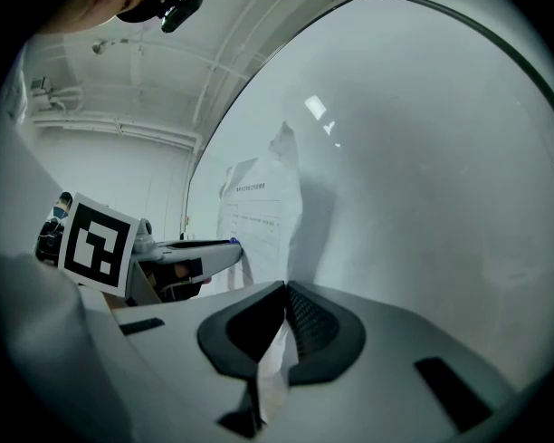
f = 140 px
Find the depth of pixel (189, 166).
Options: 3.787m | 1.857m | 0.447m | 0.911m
1.857m
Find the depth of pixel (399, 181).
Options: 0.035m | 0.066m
0.066m
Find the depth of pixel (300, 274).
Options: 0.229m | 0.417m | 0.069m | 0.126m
0.126m
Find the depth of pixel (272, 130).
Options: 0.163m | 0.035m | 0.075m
0.163m
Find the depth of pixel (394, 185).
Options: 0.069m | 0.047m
0.069m
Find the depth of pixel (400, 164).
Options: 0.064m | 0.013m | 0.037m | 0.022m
0.064m
